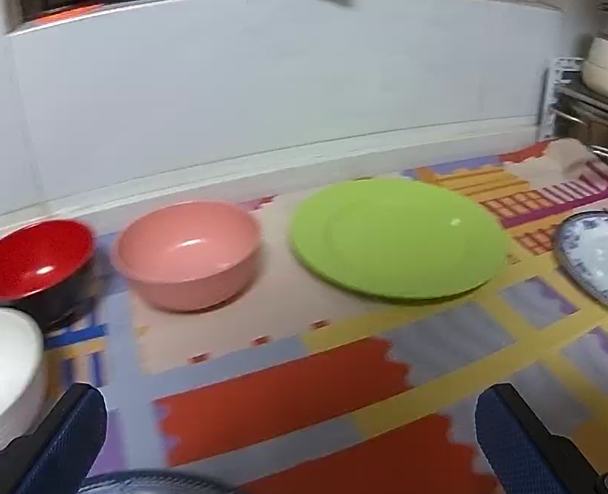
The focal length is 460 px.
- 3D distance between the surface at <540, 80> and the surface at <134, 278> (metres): 0.653
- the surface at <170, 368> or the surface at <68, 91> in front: surface at <170, 368>
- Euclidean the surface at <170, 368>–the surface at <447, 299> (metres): 0.232
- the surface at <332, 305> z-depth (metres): 0.378
